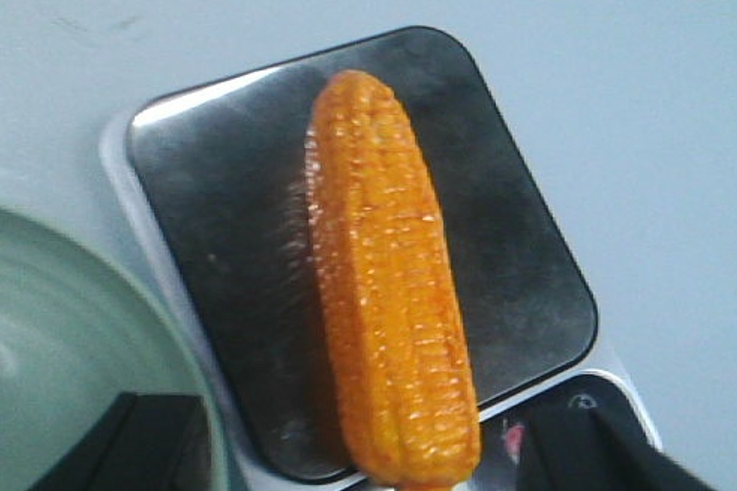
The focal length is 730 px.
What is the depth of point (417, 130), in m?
0.270
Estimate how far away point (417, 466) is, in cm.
20.4
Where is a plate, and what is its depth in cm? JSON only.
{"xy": [23, 334], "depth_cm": 24.8}
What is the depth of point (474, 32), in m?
0.333
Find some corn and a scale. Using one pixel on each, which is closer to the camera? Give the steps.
Corn: pixel (379, 249), depth ≈ 21.4 cm
Scale: pixel (202, 163), depth ≈ 24.6 cm
Compare the depths: 21.4 < 24.6
Answer: corn
